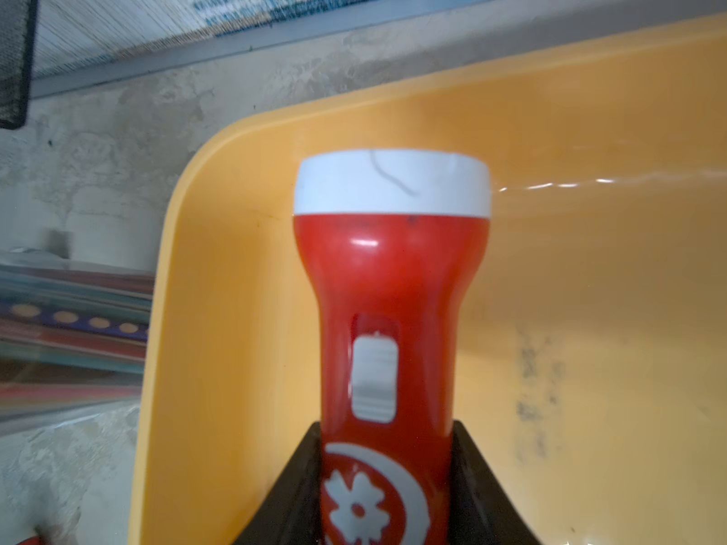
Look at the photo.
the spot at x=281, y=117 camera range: 0.141 meters
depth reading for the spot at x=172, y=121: 0.282 meters
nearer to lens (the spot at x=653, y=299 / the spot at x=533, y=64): the spot at x=533, y=64
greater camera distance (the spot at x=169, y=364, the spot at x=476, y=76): the spot at x=169, y=364
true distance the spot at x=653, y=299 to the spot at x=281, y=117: 0.193 meters
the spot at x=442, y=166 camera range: 0.065 meters
